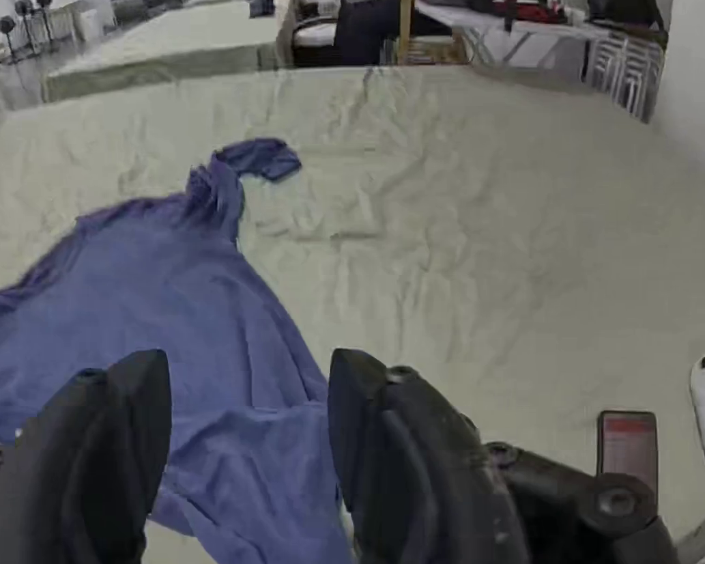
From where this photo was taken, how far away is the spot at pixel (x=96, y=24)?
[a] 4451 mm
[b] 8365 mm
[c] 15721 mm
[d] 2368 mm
[a] 4451 mm
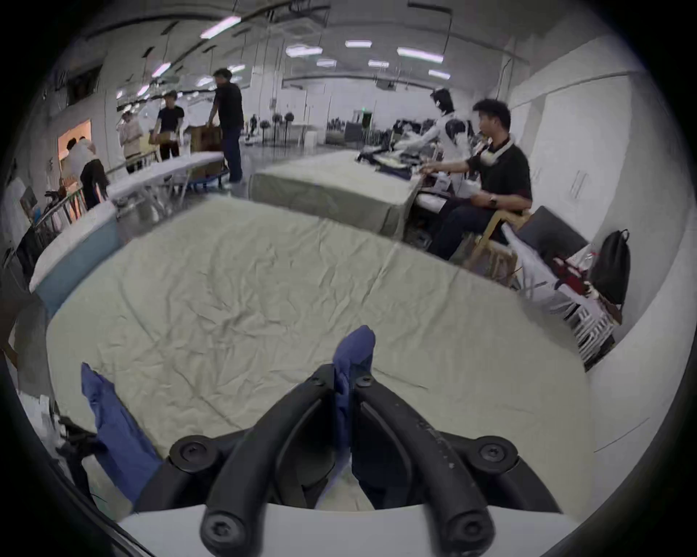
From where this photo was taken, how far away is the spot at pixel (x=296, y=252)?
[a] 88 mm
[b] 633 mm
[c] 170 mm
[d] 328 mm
[b] 633 mm
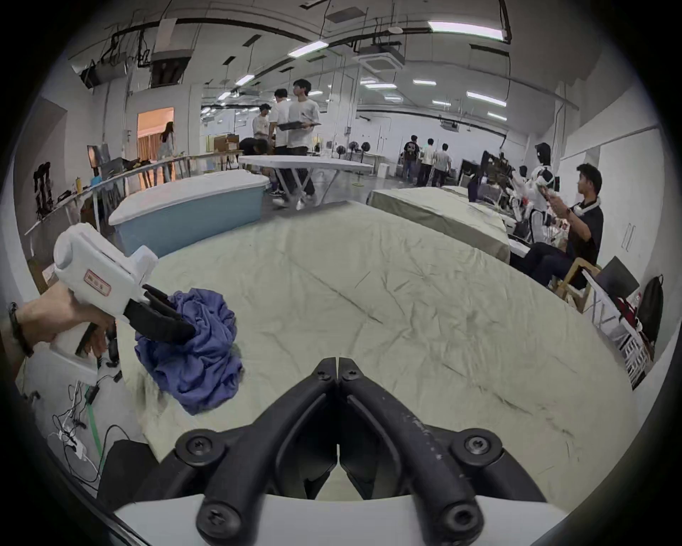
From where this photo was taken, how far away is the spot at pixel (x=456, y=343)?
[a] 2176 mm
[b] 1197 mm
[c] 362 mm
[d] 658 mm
[c] 362 mm
